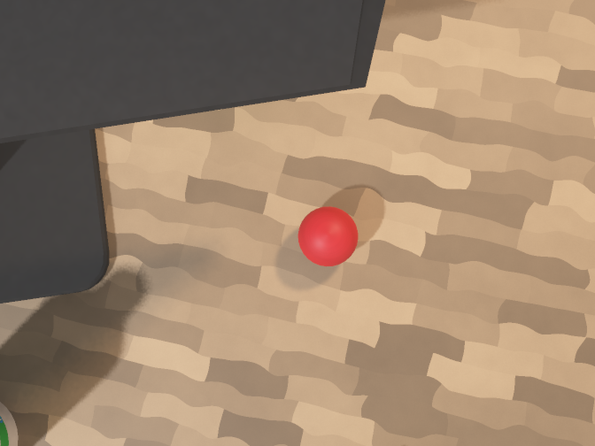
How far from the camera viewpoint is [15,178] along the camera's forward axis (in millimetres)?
498

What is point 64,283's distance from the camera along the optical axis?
49.0 centimetres

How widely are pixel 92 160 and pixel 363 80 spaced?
0.796 ft

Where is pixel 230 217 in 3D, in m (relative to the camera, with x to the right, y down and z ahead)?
(-0.050, -0.004, 0.500)

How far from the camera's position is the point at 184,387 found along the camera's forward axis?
19.28 inches

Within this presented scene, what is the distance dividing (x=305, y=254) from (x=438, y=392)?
5.51 inches

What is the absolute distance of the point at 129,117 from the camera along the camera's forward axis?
13.69 inches

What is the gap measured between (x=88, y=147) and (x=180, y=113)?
0.170 m

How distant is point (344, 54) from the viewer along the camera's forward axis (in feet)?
0.985

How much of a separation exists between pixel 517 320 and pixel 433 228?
9.0 cm

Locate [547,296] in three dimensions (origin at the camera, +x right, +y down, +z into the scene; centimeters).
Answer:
(18.2, 5.3, 48.7)

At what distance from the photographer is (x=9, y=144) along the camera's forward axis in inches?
19.72

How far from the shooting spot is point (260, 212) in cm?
50.0

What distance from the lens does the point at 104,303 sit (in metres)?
0.497

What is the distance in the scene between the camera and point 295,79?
1.067ft

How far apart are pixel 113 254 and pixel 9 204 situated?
0.283ft

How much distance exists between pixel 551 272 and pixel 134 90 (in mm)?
332

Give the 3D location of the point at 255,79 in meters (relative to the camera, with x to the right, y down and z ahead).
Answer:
(-0.020, -0.068, 0.316)
